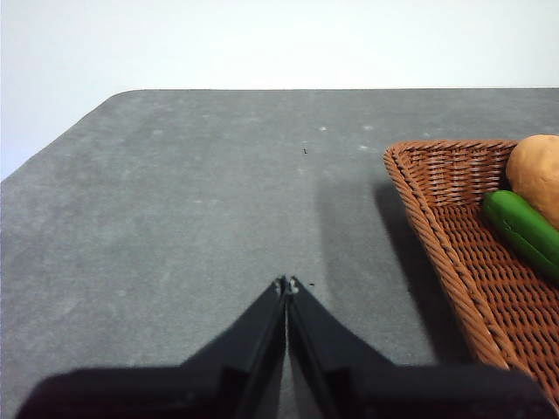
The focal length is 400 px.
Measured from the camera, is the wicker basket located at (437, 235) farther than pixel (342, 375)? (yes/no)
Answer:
Yes.
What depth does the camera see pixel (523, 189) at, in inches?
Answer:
Pixel (523, 189) sits about 13.1 in away.
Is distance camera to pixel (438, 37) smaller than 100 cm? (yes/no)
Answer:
Yes.
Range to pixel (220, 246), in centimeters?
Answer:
Roughly 34.3 cm from the viewpoint.
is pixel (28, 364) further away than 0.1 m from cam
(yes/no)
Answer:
Yes.
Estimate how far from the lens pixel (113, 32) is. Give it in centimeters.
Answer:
It's 68.0 cm away.
